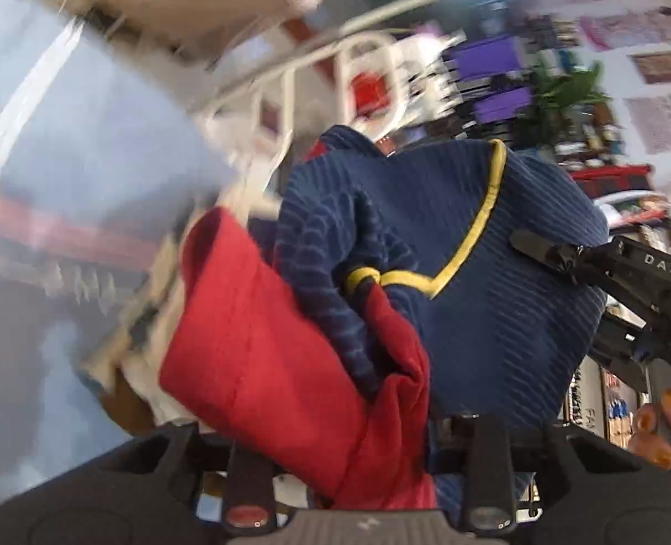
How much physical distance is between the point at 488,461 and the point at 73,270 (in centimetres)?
37.3

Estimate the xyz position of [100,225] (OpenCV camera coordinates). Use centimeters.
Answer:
(-23.0, -4.9, 35.2)

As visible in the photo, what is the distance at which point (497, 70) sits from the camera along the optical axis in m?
2.364

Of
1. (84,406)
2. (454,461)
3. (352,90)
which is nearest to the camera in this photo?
(454,461)

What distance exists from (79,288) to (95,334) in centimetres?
4.5

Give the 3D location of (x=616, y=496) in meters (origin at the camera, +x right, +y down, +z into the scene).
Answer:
(0.050, 0.039, 0.052)

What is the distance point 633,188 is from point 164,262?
10.993 ft

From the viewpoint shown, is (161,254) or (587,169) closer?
(161,254)

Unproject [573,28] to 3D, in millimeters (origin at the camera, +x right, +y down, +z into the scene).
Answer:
(2237, -2439, 2954)

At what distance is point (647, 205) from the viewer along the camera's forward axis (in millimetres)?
2443

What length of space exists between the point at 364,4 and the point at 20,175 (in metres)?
3.207

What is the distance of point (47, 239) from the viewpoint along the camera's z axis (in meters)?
0.305

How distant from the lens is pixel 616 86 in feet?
8.908

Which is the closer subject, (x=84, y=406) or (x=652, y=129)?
(x=84, y=406)

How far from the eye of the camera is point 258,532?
56 mm

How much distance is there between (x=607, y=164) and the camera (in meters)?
2.678

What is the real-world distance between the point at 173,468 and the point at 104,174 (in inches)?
14.79

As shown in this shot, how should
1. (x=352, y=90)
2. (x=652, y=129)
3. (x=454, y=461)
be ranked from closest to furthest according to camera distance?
1. (x=454, y=461)
2. (x=352, y=90)
3. (x=652, y=129)

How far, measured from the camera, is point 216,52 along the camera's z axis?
3.900 feet

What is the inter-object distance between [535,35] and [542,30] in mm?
109

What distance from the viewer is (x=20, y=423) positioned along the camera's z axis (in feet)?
0.816

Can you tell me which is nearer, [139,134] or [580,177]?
[139,134]

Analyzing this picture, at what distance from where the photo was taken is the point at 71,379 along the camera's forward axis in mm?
302
